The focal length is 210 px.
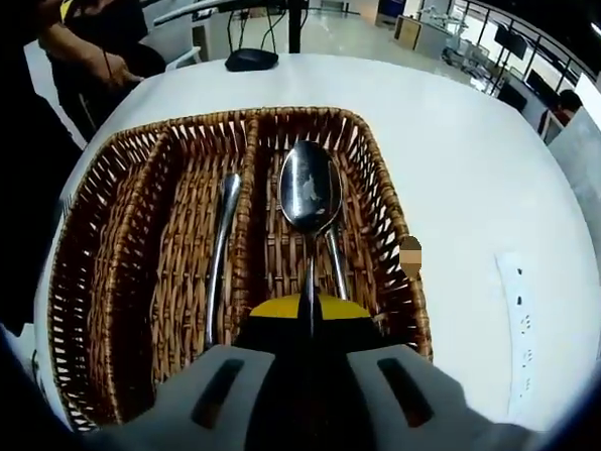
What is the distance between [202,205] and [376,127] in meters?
0.21

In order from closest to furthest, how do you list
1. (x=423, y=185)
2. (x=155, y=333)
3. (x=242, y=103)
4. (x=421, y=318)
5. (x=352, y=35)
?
1. (x=421, y=318)
2. (x=155, y=333)
3. (x=423, y=185)
4. (x=242, y=103)
5. (x=352, y=35)

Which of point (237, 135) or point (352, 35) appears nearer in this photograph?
point (237, 135)

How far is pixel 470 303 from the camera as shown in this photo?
12.8 cm

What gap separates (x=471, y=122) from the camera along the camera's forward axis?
26.2 centimetres

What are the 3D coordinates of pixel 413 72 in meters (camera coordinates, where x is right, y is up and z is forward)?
(0.264, 0.348, 0.346)

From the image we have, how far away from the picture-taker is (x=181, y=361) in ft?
0.34

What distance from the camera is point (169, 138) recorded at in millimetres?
147

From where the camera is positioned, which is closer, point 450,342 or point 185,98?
point 450,342

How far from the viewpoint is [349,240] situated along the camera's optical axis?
5.73 inches

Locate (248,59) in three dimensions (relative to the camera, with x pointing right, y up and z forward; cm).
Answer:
(-9.4, 28.7, 28.1)

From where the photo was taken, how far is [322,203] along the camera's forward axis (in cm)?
12.4

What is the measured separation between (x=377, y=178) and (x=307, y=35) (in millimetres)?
4321

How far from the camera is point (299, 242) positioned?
5.77 inches

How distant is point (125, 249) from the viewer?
100 millimetres

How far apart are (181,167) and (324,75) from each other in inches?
10.74

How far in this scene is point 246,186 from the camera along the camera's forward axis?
0.12 metres

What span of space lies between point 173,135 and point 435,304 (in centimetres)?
25.3

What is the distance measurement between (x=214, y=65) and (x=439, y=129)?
0.44 meters

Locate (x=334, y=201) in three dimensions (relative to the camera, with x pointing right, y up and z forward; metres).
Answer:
(0.020, 0.014, 0.126)

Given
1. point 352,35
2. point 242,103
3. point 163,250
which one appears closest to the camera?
point 163,250

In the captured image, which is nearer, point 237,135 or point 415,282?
point 415,282

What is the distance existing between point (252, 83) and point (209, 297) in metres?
0.30
